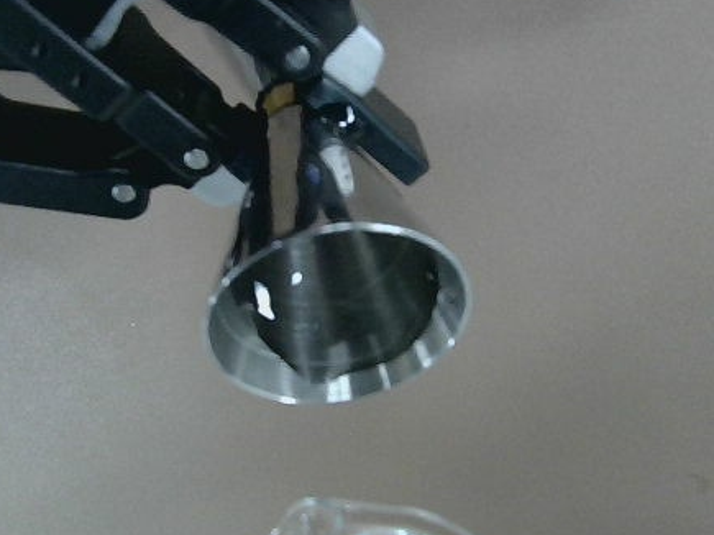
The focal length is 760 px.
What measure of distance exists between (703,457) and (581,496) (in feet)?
0.196

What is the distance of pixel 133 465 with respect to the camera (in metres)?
0.385

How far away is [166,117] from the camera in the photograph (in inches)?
5.11

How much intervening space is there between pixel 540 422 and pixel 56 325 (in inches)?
9.31

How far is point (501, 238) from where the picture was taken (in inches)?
13.18

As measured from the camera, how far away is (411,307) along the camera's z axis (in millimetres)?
122

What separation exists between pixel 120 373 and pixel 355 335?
0.882ft

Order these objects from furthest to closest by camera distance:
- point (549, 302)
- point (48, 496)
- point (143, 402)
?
point (48, 496) → point (143, 402) → point (549, 302)

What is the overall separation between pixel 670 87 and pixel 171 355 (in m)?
0.246

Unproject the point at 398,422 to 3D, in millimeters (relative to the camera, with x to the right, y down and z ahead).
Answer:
(20, 76, 374)

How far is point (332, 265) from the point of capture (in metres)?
0.121

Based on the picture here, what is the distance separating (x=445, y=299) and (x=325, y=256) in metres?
0.020

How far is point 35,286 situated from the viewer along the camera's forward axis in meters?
0.345

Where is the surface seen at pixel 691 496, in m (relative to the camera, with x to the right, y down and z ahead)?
(0.165, 0.113, 0.388)

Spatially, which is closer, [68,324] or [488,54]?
[488,54]

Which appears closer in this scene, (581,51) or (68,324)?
(581,51)

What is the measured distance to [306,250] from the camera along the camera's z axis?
0.121 meters

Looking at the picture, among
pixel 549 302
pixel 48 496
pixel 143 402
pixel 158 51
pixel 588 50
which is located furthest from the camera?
pixel 48 496

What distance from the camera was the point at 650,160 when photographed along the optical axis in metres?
0.321

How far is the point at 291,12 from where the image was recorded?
0.123 metres

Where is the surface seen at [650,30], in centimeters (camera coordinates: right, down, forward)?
(11.3, -9.1, 30.1)

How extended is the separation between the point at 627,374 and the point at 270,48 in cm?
28.6

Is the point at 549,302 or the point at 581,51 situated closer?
the point at 581,51
